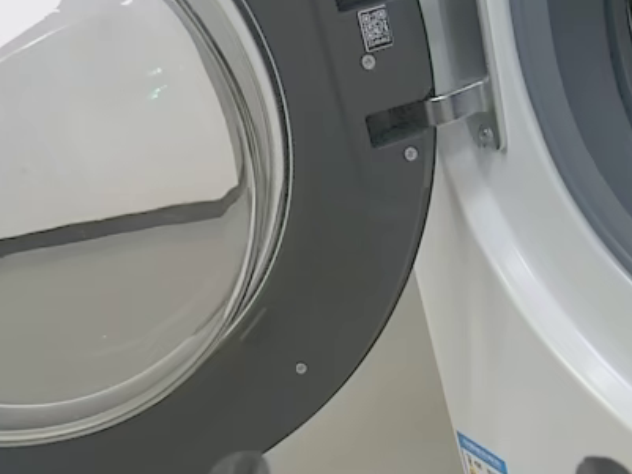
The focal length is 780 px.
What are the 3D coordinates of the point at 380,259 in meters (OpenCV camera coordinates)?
(0.040, 0.013, 0.466)

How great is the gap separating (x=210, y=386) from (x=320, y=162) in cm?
15.0

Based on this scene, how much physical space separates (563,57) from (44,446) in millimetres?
365

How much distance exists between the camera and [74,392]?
0.403 meters

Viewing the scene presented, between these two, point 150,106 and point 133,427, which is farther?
point 133,427

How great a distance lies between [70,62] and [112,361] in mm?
147

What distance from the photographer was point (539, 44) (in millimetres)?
409

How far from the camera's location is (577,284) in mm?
441

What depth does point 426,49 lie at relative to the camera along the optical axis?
0.438 m

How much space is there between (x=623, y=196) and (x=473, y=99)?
0.105 meters

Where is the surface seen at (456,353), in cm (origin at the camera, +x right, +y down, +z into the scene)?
(10.6, 8.7, 56.4)

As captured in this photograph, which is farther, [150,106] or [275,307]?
[275,307]

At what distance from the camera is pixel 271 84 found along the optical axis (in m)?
0.415

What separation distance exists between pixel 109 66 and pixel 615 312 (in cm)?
29.5

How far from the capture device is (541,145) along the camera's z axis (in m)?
0.431

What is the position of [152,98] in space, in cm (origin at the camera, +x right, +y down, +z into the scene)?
(-7.7, -6.5, 38.8)

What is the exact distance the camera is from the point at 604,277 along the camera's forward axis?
1.383 ft

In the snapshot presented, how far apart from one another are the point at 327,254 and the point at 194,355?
0.098 m

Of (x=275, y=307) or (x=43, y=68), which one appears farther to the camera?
(x=275, y=307)

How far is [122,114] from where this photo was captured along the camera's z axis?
38.3 cm

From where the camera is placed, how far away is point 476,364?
0.544 m
